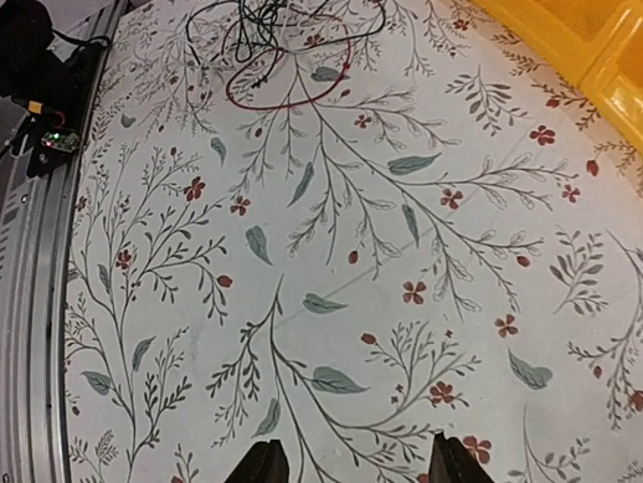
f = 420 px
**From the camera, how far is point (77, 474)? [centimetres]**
24.1

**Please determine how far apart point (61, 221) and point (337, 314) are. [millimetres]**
278

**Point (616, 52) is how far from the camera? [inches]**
7.5

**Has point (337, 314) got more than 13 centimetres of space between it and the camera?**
yep

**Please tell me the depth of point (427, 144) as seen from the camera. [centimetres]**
26.6

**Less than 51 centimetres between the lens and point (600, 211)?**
yep

